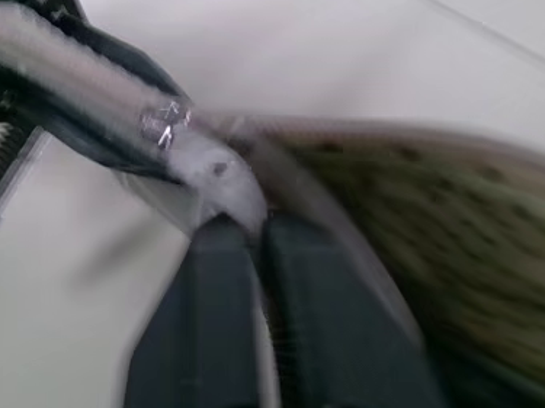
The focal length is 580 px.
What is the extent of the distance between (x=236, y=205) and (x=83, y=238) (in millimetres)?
161

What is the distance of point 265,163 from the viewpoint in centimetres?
9.5

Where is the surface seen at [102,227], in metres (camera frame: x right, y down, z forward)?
(-0.071, 0.010, 0.235)

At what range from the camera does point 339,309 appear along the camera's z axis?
6.9 centimetres

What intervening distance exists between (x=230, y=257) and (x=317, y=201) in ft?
0.085

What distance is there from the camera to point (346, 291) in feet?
0.235

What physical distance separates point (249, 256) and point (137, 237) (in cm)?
16.7

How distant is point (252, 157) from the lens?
0.095 meters

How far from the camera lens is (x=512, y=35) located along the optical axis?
322 mm

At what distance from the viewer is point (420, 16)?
331mm

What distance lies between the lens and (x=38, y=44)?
0.356 feet

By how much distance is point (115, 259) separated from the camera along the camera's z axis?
9.00 inches

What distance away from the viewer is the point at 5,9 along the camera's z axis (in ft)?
0.382

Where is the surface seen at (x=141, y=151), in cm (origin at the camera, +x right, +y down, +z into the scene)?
(-2.4, -0.9, 10.2)

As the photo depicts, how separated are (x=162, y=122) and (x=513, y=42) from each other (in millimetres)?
274

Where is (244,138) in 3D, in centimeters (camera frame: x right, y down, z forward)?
(-0.5, -1.1, 9.6)

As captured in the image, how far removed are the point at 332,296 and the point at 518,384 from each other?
0.064 m
